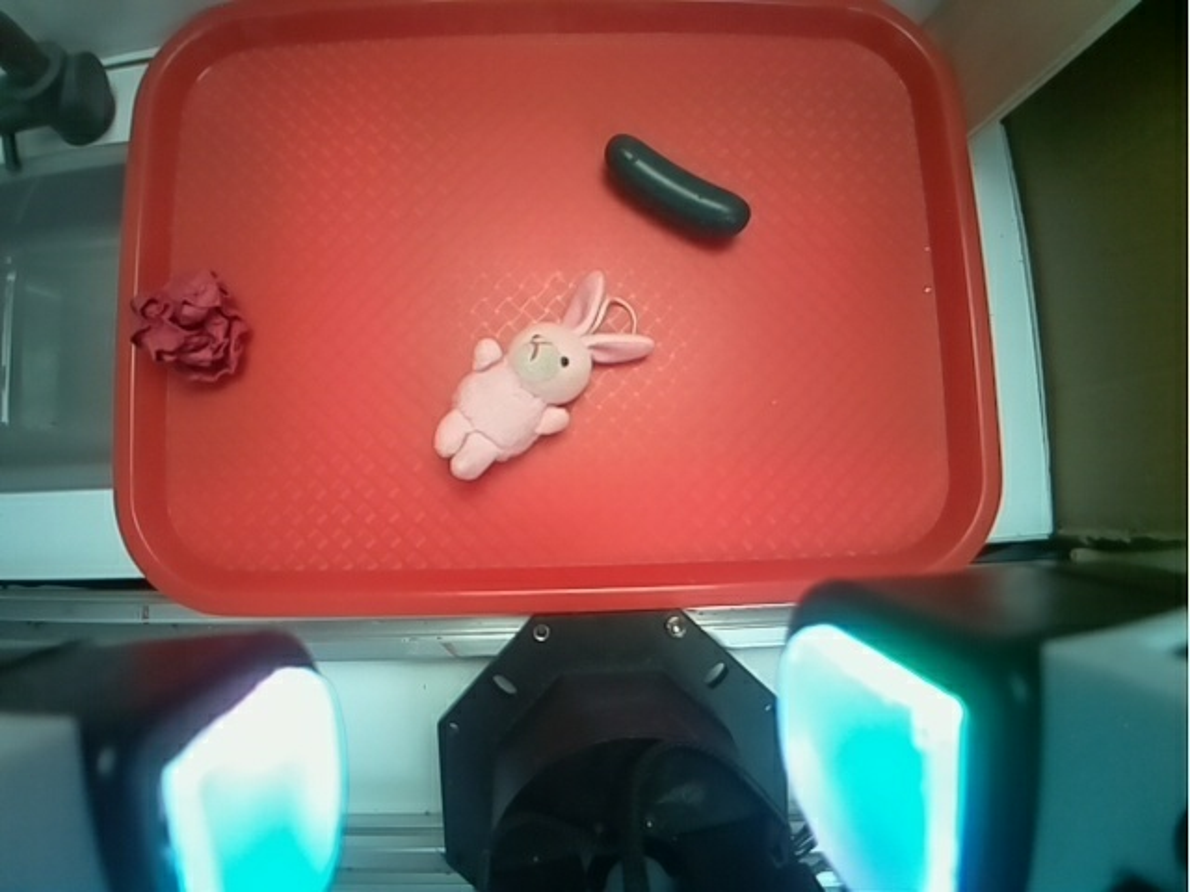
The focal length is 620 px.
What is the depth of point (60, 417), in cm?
29.3
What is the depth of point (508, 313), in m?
0.291
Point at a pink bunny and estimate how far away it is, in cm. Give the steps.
Position in the image: (510, 400)
Edges: (436, 437), (608, 332)
Span in pixels = √((608 - 436)² + (437 - 332)²) = 202 px
Real span ≈ 9.0 cm
Depth = focal length · real span / span in pixels = 620 · 9.0 / 202 = 27.6 cm
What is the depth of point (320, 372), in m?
0.288
